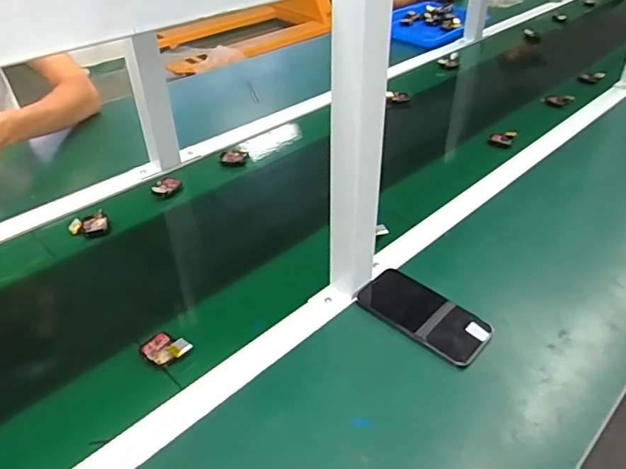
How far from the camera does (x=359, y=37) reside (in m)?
0.457

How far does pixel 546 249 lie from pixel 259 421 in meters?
0.467

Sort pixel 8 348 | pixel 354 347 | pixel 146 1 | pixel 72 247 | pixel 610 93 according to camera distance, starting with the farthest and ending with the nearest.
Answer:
1. pixel 8 348
2. pixel 610 93
3. pixel 72 247
4. pixel 354 347
5. pixel 146 1

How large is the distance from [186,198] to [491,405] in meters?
0.632

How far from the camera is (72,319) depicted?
3.899ft

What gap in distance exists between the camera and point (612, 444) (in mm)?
1138

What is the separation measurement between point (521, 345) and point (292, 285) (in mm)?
284

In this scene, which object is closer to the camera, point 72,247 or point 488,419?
point 488,419

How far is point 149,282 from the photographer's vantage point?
125.0 cm

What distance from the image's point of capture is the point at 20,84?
111.8 cm

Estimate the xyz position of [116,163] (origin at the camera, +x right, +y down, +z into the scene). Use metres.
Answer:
(-0.358, -0.131, 0.973)

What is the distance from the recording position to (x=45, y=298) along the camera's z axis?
115.6cm

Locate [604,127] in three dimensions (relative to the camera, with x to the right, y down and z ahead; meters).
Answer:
(0.593, -0.217, 1.028)

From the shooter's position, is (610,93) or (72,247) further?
(610,93)

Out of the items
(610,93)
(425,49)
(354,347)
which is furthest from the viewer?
(425,49)

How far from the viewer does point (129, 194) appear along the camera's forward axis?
0.801 metres

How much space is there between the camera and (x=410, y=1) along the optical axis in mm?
1547

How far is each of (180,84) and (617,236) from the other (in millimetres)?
1472

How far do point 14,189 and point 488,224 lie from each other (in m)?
0.822

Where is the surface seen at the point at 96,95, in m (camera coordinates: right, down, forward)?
(-0.415, -0.268, 1.023)

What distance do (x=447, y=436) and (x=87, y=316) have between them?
0.948 meters

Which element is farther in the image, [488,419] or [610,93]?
[610,93]

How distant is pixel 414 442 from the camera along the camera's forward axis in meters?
0.495
